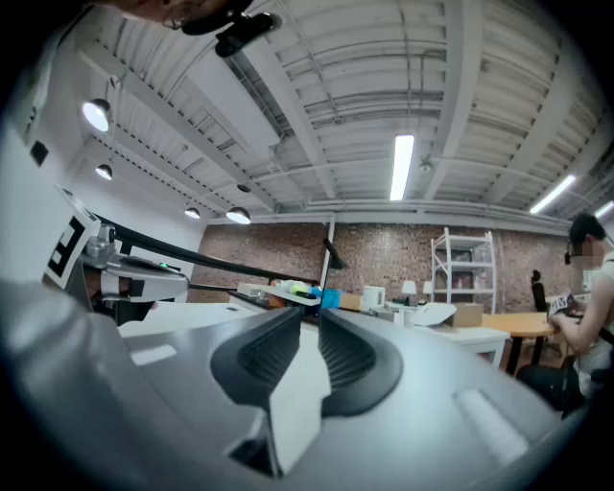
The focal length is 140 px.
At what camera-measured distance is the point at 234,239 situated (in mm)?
4579

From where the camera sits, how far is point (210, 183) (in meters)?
3.592

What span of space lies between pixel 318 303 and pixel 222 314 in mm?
588

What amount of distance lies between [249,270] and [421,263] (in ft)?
9.481

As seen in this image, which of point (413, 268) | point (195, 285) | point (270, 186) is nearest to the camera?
point (195, 285)

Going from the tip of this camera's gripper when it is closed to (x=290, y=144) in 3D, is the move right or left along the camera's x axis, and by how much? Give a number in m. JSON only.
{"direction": "left", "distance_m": 0.308}

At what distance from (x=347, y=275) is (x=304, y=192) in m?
2.098

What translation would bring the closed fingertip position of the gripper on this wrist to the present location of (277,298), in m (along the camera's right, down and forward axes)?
(-0.198, 0.334, 0.777)

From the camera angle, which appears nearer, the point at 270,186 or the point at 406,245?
the point at 406,245

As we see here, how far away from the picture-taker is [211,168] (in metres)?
2.921

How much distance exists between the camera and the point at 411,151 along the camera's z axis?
121.5 cm

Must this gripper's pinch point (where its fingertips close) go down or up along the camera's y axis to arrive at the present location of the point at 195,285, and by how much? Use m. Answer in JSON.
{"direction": "down", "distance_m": 0.280}

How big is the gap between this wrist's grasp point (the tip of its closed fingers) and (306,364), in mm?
294

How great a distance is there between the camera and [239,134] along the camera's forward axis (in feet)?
6.047

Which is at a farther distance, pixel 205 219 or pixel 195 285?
pixel 205 219

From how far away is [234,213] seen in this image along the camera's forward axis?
8.752ft

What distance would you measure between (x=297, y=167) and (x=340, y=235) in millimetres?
1692

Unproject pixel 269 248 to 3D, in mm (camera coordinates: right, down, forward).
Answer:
(-1098, 267, 3848)

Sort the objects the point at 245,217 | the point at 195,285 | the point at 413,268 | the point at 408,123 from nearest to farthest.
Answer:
1. the point at 195,285
2. the point at 408,123
3. the point at 413,268
4. the point at 245,217

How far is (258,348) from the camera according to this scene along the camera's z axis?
0.069 metres

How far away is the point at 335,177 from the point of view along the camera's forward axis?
2.753m

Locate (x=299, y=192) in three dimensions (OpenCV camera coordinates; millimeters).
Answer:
(-204, -1008, 3009)

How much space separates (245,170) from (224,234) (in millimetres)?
2984

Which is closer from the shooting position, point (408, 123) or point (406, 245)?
point (408, 123)

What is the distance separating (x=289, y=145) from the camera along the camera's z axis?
214.2cm

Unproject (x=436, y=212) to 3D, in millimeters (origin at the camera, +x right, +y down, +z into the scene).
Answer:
(2667, -562, 2433)

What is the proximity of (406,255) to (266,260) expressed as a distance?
3306 millimetres
